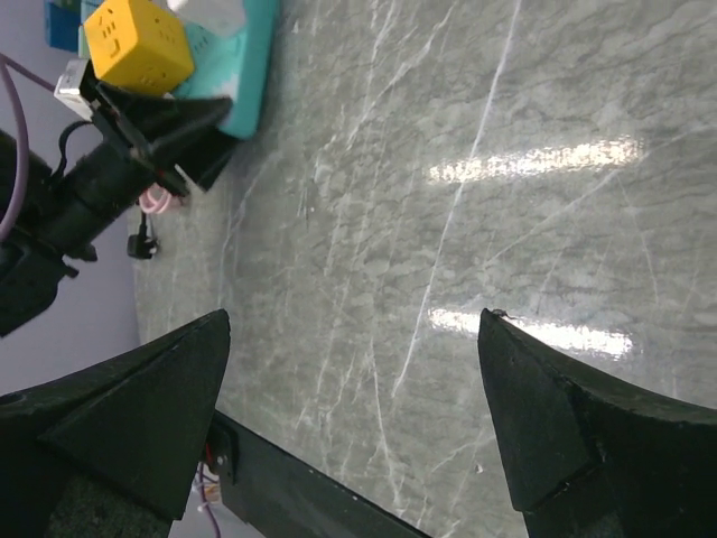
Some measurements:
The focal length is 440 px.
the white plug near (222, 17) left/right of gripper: left
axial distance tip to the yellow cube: 28.1 cm
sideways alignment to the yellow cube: 18.2 cm to the left
